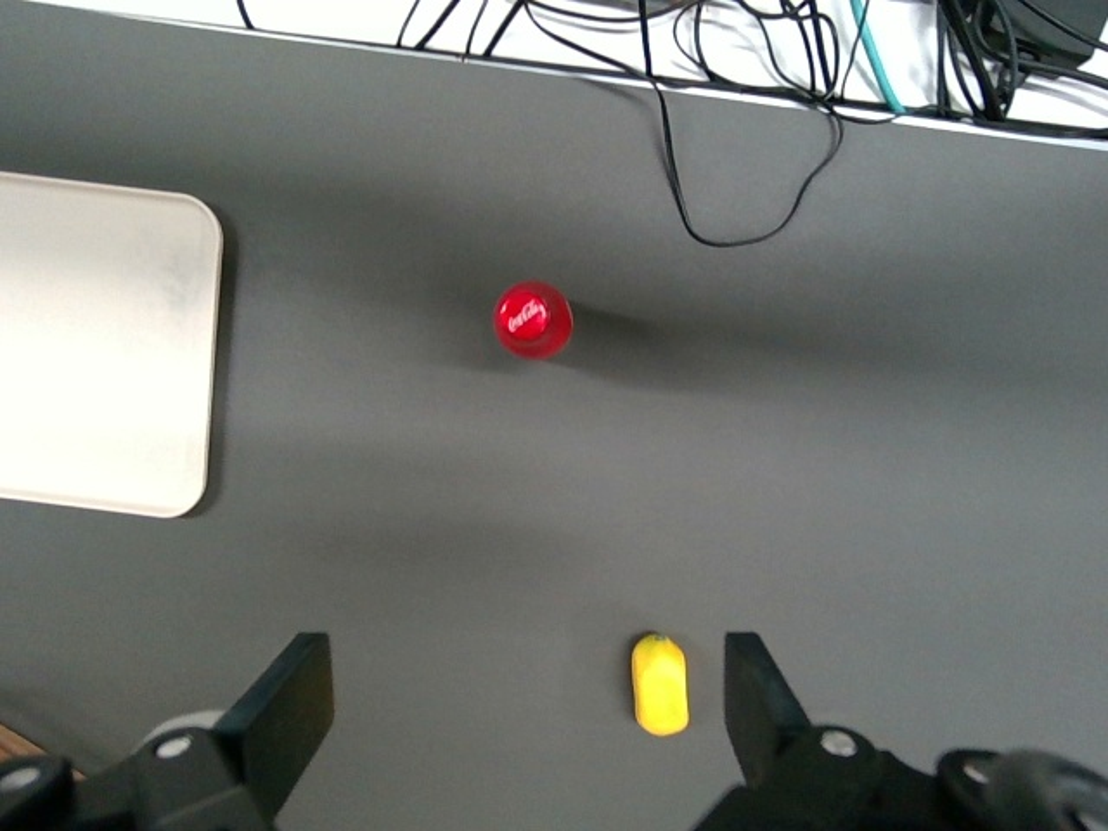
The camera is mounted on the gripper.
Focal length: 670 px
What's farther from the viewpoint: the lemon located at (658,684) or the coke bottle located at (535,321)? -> The lemon
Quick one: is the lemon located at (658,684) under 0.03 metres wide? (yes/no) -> No
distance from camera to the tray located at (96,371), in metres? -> Roughly 0.553 metres
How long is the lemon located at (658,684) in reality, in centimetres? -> Roughly 8.1 centimetres
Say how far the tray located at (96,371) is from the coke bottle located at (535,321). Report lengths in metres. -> Roughly 0.421 metres
